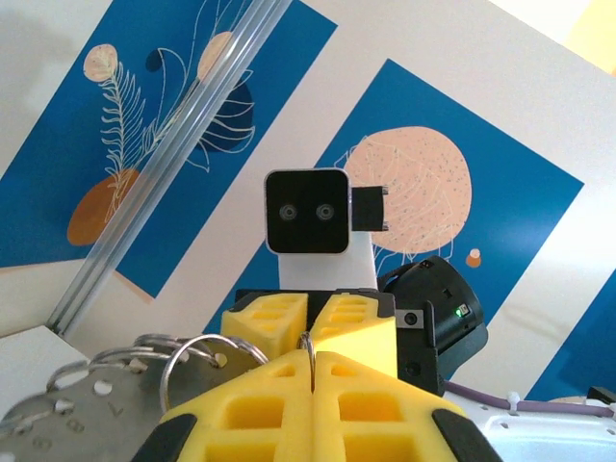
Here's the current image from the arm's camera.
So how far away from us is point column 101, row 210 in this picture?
About 642 mm
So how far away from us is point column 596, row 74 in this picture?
About 665 mm
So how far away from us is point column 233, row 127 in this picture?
About 709 mm
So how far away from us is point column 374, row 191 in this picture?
About 186 mm
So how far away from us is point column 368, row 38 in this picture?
About 693 mm
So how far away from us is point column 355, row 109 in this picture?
About 693 mm
